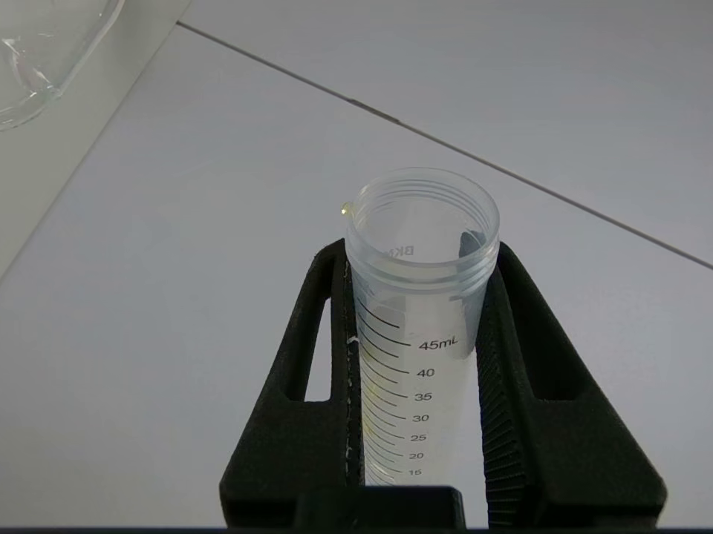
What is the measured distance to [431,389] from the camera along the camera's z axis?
0.554 ft

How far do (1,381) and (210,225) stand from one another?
0.508 feet

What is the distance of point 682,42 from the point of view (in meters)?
0.519

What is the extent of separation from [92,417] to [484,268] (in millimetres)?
261

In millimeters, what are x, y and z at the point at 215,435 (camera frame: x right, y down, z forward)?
(-88, 106, 304)

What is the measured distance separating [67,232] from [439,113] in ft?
0.995

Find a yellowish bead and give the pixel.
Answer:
(345, 211)

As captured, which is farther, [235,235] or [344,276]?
[235,235]

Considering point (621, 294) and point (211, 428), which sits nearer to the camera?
point (211, 428)

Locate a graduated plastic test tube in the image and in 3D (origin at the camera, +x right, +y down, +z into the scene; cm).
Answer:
(418, 326), at (1.9, 1.9, 15.0)

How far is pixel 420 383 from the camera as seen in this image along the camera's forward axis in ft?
0.546

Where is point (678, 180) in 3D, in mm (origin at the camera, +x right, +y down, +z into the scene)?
(311, -84, 454)

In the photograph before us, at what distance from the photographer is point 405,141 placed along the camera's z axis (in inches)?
16.07

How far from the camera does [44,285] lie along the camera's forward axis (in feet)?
1.020

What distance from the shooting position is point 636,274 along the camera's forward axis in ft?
1.340

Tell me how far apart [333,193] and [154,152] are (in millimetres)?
133

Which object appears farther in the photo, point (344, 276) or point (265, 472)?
point (344, 276)

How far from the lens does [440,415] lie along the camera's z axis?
18.0cm

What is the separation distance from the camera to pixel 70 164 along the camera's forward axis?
0.335 meters
